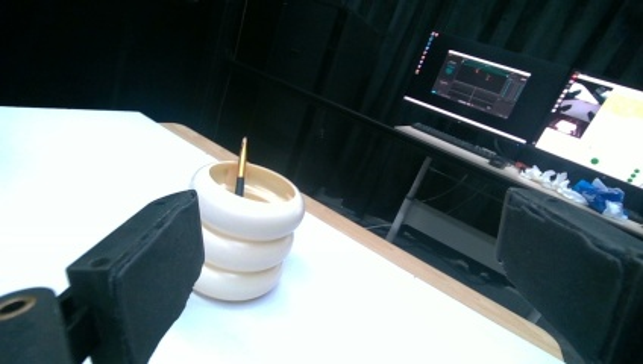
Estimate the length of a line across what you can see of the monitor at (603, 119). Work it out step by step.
Physical span ≈ 34.2 cm
Opposite edges: (588, 167), (615, 83)
Span in the image = √((615 − 588)² + (167 − 83)²) = 88 px
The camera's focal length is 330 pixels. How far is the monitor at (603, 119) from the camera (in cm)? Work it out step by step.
Distance = focal length × physical span ÷ span in the image = 330 × 34.2 ÷ 88 = 128.3 cm
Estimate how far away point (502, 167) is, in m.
1.266
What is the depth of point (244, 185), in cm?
33.9
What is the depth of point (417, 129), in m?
1.508
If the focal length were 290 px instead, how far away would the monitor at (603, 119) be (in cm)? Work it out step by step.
Distance = focal length × physical span ÷ span in the image = 290 × 34.2 ÷ 88 = 112.7 cm
